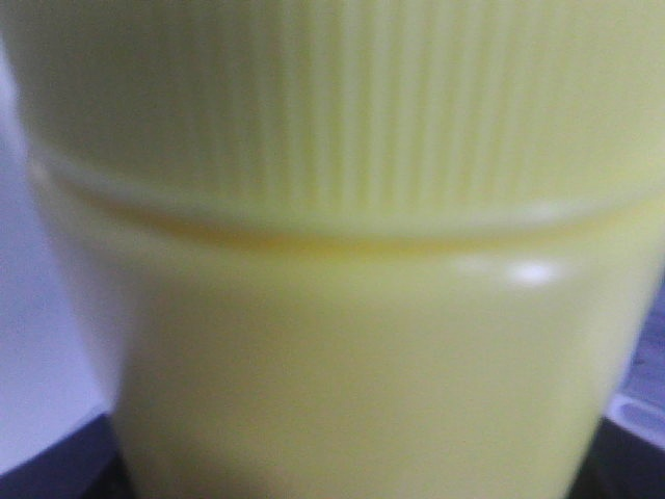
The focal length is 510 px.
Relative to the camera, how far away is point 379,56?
0.226 feet

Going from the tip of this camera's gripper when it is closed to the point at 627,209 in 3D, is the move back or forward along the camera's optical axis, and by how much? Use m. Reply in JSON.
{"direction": "forward", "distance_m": 0.086}

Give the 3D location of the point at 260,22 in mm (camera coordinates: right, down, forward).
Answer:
(-9, -28, 67)

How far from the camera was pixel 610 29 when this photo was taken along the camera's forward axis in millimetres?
98

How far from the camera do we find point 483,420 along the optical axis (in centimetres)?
8.0

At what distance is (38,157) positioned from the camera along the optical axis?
106 millimetres

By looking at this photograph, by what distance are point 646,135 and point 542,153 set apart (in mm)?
51

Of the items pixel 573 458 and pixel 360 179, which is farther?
pixel 360 179

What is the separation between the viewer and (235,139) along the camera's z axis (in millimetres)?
74

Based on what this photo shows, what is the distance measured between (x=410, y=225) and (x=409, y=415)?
0.095ft

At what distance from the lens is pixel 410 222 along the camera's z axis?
0.264ft

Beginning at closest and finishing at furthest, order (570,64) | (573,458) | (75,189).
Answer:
1. (573,458)
2. (75,189)
3. (570,64)

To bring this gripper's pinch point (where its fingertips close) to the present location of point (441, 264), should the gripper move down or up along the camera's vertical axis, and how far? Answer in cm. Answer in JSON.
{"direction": "up", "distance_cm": 2.8}

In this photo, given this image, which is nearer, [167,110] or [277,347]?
[277,347]

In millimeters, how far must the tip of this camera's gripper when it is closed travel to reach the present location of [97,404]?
201

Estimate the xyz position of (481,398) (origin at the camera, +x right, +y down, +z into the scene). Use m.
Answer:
(0.018, 0.019, 0.062)

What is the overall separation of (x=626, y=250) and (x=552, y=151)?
5.3cm

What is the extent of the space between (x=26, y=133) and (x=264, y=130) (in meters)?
0.058

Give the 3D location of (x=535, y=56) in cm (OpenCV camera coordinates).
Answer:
(3.6, -3.2, 9.1)

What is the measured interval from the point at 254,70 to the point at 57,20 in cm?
3.4

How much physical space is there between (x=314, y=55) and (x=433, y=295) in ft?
0.114

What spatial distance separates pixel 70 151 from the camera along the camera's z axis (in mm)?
93

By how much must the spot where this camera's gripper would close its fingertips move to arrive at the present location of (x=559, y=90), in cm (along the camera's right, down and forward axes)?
(6.8, -7.7, 4.1)

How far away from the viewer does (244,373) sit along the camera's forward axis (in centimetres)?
7.4

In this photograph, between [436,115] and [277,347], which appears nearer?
[277,347]

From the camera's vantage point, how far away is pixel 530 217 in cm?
16.9

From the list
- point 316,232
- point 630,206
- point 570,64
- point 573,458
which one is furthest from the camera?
point 630,206
